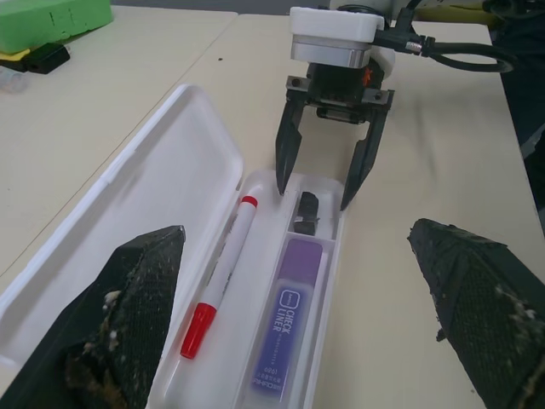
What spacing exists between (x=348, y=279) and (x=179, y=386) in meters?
0.131

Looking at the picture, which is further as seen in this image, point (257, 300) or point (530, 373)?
point (257, 300)

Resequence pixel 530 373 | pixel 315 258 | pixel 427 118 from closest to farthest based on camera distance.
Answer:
pixel 530 373 < pixel 315 258 < pixel 427 118

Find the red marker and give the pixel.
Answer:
(221, 272)

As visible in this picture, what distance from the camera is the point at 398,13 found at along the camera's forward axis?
21.6cm

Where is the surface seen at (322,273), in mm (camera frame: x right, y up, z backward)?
(36, -48, -242)

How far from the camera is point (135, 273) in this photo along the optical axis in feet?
0.224

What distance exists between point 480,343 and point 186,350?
175mm

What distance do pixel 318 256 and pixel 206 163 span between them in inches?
4.32

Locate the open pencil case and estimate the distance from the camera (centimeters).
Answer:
(183, 162), 23.4 centimeters

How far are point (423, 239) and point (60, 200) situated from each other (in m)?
0.340

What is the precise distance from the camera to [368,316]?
0.740 feet

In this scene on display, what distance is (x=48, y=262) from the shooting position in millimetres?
151

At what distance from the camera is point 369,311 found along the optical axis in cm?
22.8

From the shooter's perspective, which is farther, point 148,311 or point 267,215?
point 267,215

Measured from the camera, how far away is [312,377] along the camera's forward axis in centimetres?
20.4

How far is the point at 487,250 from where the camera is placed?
0.239ft

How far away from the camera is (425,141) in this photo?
33.8cm

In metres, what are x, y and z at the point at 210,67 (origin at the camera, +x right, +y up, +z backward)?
(-0.090, 0.201, -0.492)
